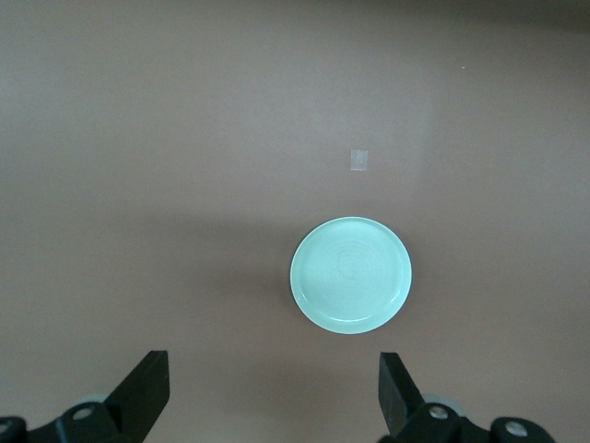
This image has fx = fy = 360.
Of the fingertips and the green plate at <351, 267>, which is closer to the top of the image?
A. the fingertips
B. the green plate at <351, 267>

B.

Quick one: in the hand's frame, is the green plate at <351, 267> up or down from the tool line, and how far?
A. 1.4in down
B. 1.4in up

A.

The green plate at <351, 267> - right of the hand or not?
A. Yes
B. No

A.

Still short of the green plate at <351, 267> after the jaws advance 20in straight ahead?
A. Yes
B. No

B.

